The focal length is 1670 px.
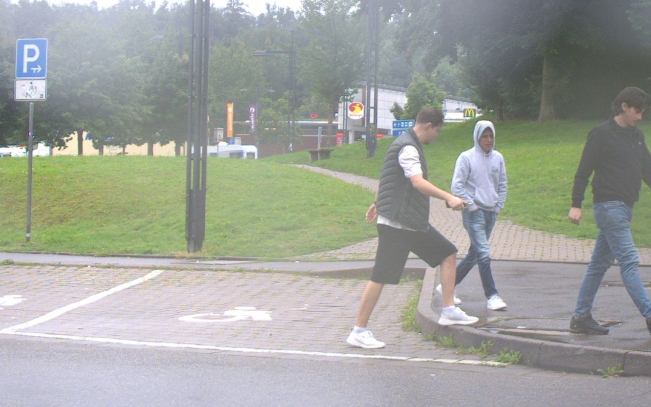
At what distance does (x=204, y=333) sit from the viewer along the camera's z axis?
1456 centimetres

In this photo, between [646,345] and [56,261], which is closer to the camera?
[646,345]

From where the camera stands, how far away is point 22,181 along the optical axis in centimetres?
3050

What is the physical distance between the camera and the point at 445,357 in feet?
41.8

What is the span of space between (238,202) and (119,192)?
2678mm

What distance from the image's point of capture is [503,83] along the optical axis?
53.5m

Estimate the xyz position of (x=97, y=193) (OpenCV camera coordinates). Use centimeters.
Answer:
(-391, -18, 2882)

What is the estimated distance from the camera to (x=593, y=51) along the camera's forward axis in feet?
151

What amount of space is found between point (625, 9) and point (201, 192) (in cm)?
2194

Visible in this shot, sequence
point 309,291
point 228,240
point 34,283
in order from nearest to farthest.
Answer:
1. point 309,291
2. point 34,283
3. point 228,240

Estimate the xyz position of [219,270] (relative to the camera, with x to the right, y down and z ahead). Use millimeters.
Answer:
(-1308, 822, 20570)

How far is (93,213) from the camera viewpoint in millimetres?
27840

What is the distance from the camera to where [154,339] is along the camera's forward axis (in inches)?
567

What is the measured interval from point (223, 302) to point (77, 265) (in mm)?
5111

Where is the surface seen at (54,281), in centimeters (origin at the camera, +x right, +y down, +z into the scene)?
(-322, 92, 1995)

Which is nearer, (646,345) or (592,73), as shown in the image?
(646,345)

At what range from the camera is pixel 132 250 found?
934 inches

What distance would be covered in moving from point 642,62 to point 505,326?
3705 centimetres

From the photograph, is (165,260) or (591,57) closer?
(165,260)

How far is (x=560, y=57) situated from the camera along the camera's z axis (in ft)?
151

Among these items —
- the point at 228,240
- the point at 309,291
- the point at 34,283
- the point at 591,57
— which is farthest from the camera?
the point at 591,57

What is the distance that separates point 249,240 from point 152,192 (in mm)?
4438

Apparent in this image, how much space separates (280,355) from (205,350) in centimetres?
61
